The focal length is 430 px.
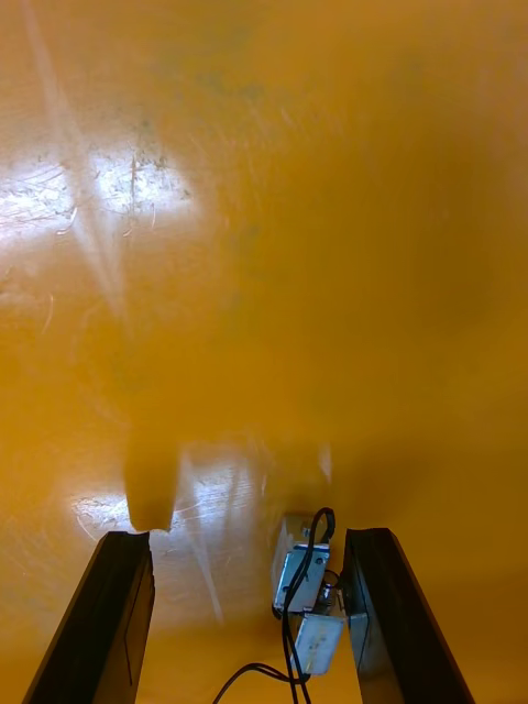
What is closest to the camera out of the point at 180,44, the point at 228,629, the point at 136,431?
the point at 180,44

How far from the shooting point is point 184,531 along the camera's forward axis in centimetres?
10.9

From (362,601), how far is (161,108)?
102 millimetres

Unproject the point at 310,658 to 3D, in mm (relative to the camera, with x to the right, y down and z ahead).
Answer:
(15, 83, 112)

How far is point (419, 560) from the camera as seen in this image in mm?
113

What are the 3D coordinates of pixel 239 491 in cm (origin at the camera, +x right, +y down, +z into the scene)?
(-0.3, 3.6, 10.5)

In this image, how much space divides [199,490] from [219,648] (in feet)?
0.183

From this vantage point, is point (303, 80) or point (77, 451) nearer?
point (303, 80)

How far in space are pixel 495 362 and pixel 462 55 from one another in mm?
61

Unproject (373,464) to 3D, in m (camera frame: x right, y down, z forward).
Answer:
(0.029, 0.029, 0.103)

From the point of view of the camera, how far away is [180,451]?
0.332 feet

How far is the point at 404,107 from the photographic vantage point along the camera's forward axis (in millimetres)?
78

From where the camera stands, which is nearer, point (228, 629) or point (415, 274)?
point (415, 274)

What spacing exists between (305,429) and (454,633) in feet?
0.266

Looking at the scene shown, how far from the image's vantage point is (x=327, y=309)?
0.296 feet

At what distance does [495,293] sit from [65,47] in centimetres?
9.4

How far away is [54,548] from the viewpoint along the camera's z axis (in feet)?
0.363

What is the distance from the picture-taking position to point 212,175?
0.082 metres

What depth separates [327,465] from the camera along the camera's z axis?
103 mm

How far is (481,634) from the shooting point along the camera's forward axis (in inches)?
4.83

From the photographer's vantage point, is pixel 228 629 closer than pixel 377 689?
No

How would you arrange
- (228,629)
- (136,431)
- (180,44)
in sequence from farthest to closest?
(228,629) > (136,431) > (180,44)

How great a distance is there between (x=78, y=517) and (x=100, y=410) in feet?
0.103
